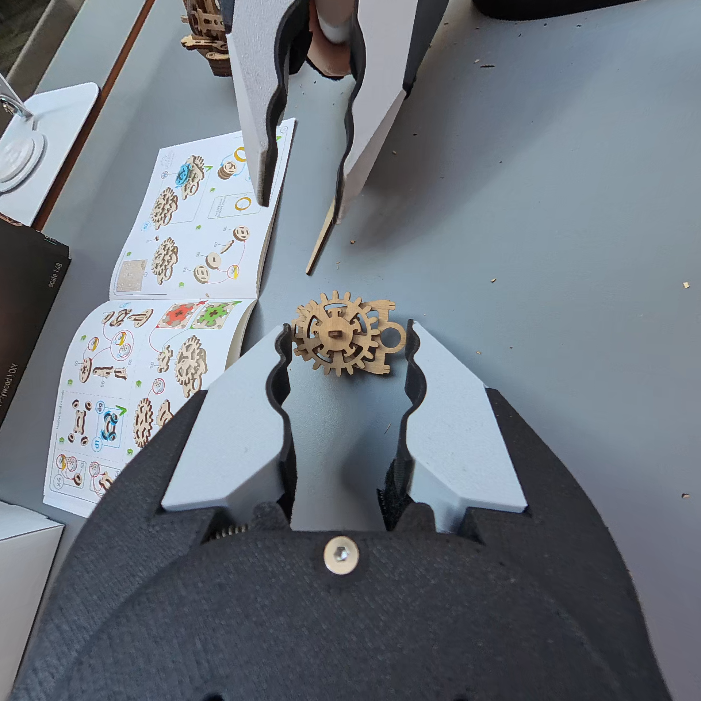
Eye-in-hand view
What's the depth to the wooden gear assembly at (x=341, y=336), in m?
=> 0.144
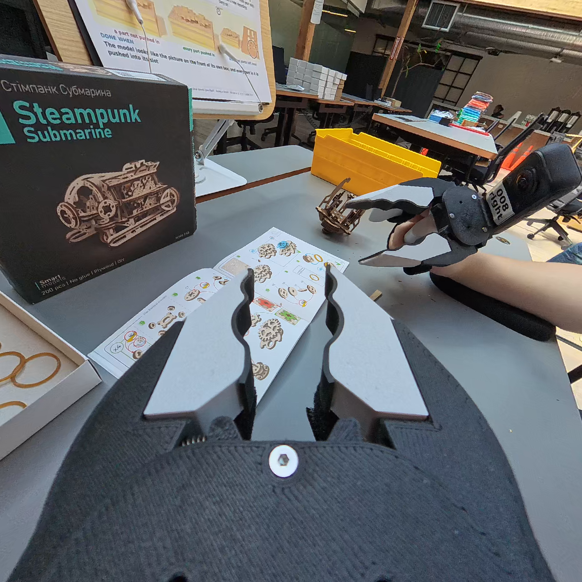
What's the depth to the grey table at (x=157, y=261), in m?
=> 0.300
